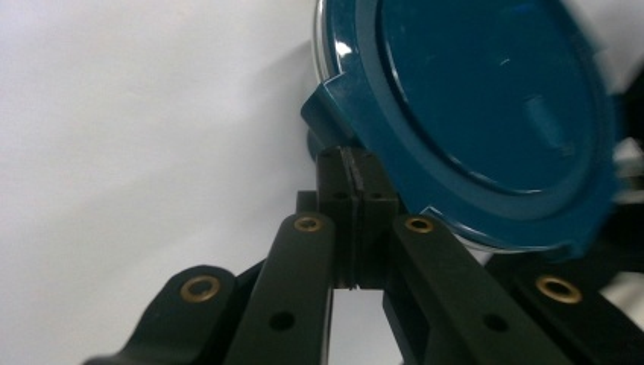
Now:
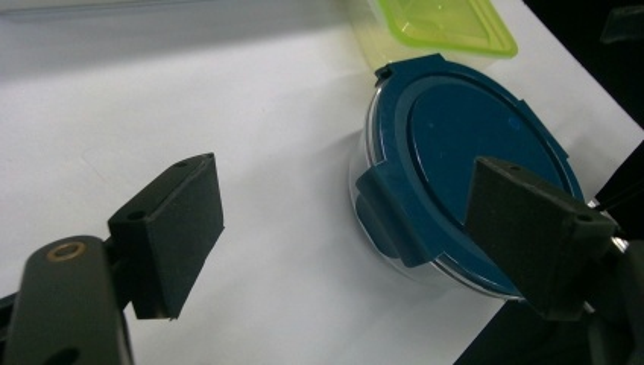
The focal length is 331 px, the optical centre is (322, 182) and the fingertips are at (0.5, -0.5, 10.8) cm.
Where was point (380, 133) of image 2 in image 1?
[333, 31]
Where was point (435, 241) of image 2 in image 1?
[417, 191]
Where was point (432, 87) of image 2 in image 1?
out of view
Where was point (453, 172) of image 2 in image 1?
[447, 84]
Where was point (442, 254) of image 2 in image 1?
[427, 209]
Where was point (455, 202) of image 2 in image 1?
[447, 130]
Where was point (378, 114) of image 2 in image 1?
[330, 4]
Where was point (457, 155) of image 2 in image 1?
[452, 58]
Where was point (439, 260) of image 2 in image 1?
[423, 218]
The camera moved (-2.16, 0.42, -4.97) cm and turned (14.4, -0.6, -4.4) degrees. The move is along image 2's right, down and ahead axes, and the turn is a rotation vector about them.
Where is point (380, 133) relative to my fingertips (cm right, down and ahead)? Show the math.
Match in image 1: (333, 31)
Lens distortion: small
With the camera's turn undone = (333, 31) rotated by (-14.4, 0.6, 4.4) degrees = (343, 124)
Shift in x = 343 − 380 = -37 px
Pixels from centre = 343 − 322 = 21 px
Depth = (focal length × move right − pixels from centre × move ahead) ÷ shift = (331 × (-2.16) − 21 × (-4.97)) ÷ (-37) = (-714.96 − (-104.37)) ÷ (-37) = -610.59 ÷ (-37) = 16.5 cm
Right of the camera = (x − centre x) × depth ÷ focal length = (380 − 322) × 16.5 ÷ 331 = 2.9 cm
Down from the camera = (y − centre y) × depth ÷ focal length = (133 − 182) × 16.5 ÷ 331 = -2.4 cm
From the fingertips = (right, down, depth) − fingertips = (2.9, -2.4, 16.5) − (0.5, -0.5, 10.8) = (2.4, -1.9, 5.7) cm
If I closed now, would that point be between the fingertips? no
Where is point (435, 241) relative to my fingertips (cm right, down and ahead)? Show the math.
Match in image 1: (417, 191)
Lens distortion: small
With the camera's turn undone = (417, 191) rotated by (-14.4, 0.6, 4.4) degrees = (421, 285)
Shift in y = 285 − 241 = 44 px
Pixels from centre = 285 − 182 = 103 px
Depth = (focal length × move down − pixels from centre × move ahead) ÷ shift = (331 × 0.42 − 103 × (-4.97)) ÷ 44 = (139.02 − (-511.91)) ÷ 44 = 650.93 ÷ 44 = 14.8 cm
Right of the camera = (x − centre x) × depth ÷ focal length = (435 − 322) × 14.8 ÷ 331 = 5.1 cm
Down from the camera = (y − centre y) × depth ÷ focal length = (241 − 182) × 14.8 ÷ 331 = 2.6 cm
From the fingertips = (right, down, depth) − fingertips = (5.1, 2.6, 14.8) − (0.5, -0.5, 10.8) = (4.6, 3.1, 4.0) cm
If I closed now, would that point be between the fingertips? no
